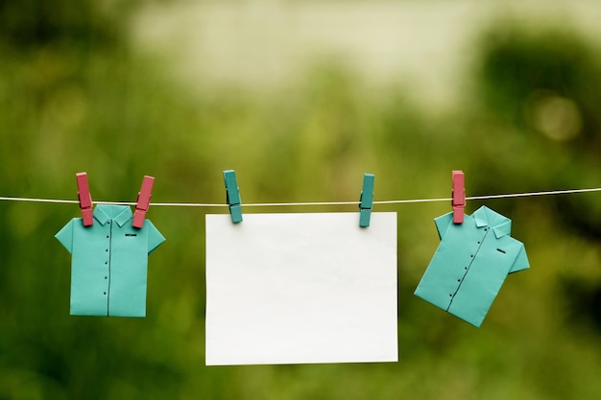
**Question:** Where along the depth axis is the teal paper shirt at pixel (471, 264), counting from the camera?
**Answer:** Approx. 59 cm

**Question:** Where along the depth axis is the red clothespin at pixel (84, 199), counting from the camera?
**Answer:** Approx. 57 cm

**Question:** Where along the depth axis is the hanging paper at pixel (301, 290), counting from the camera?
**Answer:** Approx. 60 cm

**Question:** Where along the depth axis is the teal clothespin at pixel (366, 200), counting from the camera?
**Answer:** Approx. 58 cm

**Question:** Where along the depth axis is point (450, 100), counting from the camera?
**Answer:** Approx. 64 cm

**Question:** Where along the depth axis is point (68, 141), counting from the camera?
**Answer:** Approx. 64 cm

